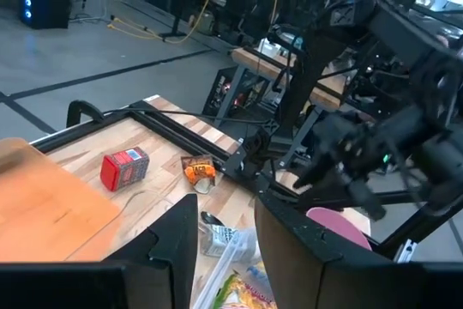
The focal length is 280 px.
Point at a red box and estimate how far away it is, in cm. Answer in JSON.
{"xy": [123, 167], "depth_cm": 53.0}
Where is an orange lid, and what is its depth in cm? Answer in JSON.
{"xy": [7, 206], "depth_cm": 45.2}
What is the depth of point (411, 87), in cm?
35.6
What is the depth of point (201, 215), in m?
0.569
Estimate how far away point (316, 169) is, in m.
0.446
